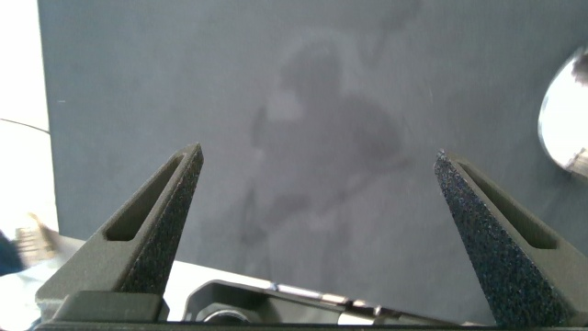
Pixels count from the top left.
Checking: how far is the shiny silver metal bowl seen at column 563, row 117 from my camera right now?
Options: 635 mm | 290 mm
290 mm

